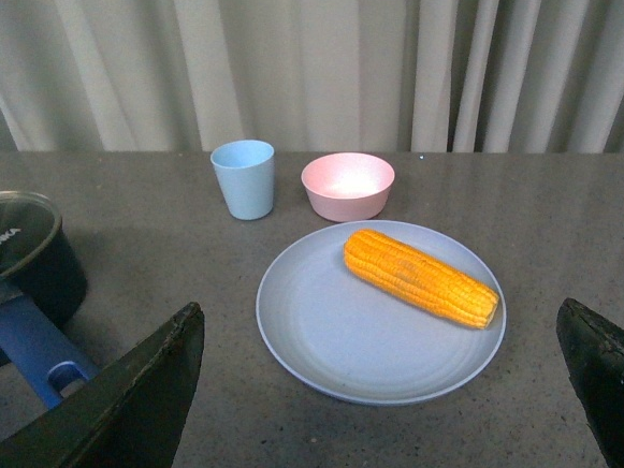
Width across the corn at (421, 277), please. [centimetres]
4.9
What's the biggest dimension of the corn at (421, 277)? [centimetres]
15.5
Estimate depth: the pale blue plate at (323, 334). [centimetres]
38.6
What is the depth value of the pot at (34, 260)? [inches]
14.4
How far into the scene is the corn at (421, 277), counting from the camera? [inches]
15.3
